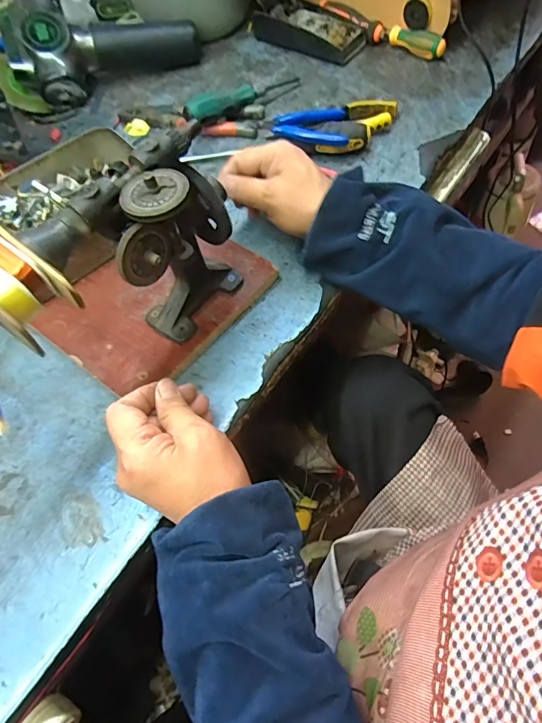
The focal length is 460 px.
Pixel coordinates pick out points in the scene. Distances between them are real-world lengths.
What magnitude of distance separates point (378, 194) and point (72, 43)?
1.635 feet

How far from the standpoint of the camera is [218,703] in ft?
0.864

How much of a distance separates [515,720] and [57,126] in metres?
0.800

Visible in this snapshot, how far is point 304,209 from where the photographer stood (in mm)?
446

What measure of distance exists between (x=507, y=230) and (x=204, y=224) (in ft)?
4.060

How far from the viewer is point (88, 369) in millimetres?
450

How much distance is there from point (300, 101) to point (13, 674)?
71.4cm

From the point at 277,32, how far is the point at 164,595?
2.523 ft

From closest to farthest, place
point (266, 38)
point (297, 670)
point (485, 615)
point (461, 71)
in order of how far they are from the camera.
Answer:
point (485, 615) < point (297, 670) < point (461, 71) < point (266, 38)

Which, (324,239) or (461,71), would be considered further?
(461,71)

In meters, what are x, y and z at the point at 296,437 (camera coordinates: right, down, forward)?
(0.063, 0.180, 1.056)

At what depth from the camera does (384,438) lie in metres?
0.497

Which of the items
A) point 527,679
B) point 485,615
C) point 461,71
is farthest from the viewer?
point 461,71

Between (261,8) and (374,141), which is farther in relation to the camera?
(261,8)

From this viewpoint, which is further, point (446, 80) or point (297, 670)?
point (446, 80)

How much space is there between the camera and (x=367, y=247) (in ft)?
1.419

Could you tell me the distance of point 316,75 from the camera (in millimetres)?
690

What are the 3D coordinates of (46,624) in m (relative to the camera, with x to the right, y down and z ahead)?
(-0.168, 0.200, 0.346)

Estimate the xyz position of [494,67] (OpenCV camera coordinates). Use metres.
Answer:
(0.318, -0.412, 0.654)

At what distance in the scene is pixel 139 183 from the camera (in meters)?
0.336

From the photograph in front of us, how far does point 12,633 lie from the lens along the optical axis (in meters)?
0.346

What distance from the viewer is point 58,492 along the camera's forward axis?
1.315ft

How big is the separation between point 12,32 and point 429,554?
81.2 centimetres
